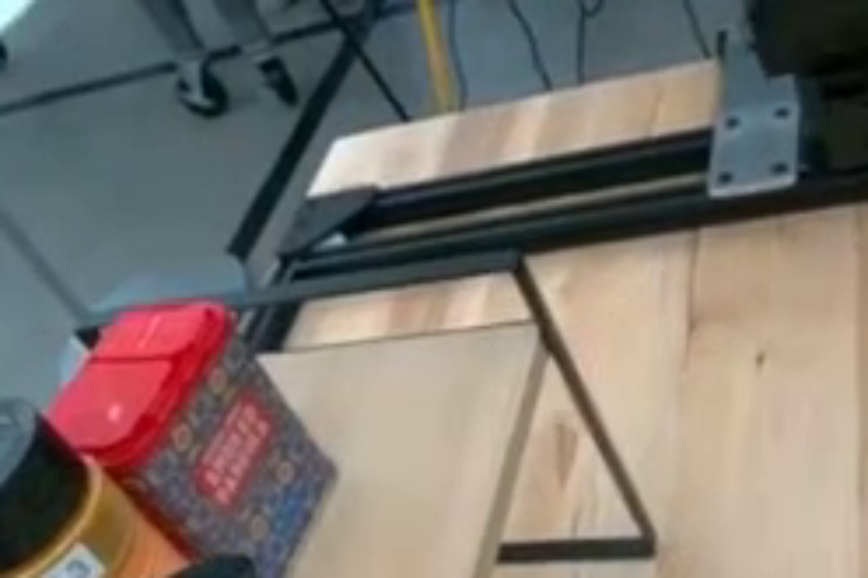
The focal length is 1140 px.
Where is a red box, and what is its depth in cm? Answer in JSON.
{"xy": [169, 408], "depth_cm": 32.8}
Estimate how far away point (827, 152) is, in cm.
63.2
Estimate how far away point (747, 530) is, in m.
0.51
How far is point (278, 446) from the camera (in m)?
0.37
